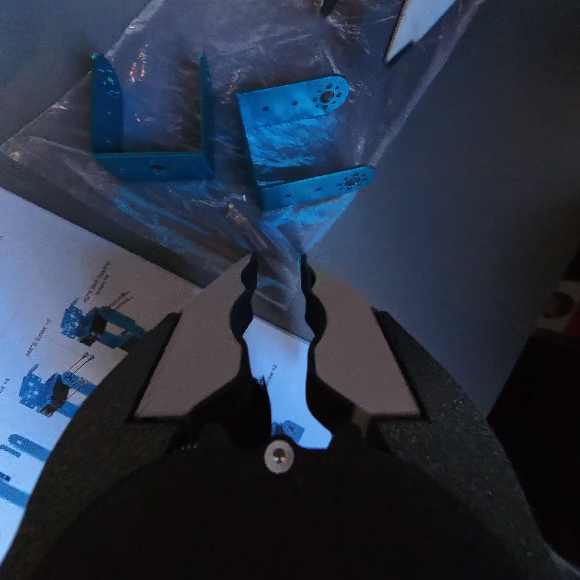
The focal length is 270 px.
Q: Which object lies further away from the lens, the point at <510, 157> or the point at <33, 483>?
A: The point at <510, 157>
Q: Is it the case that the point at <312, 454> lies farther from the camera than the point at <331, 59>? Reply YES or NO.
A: NO
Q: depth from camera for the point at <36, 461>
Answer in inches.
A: 5.4 inches
